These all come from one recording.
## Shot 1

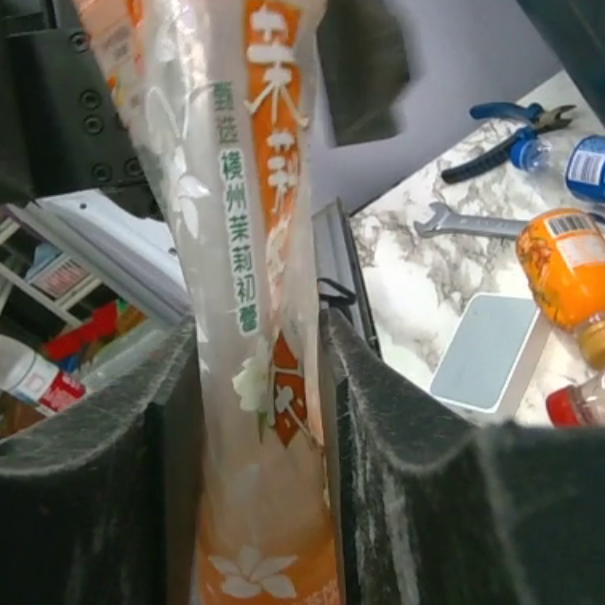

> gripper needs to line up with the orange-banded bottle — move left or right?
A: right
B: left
A
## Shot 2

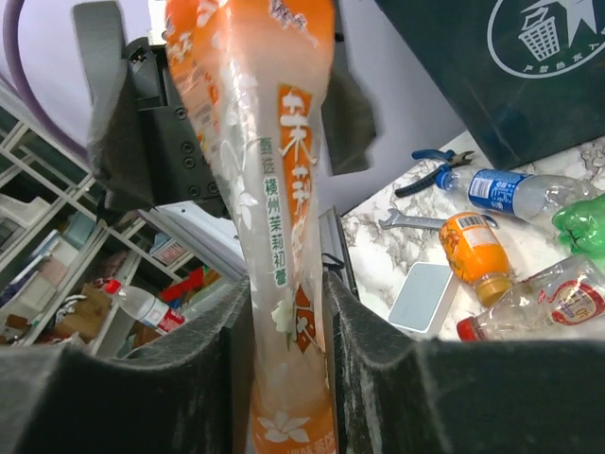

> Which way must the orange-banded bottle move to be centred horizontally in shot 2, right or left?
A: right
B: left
B
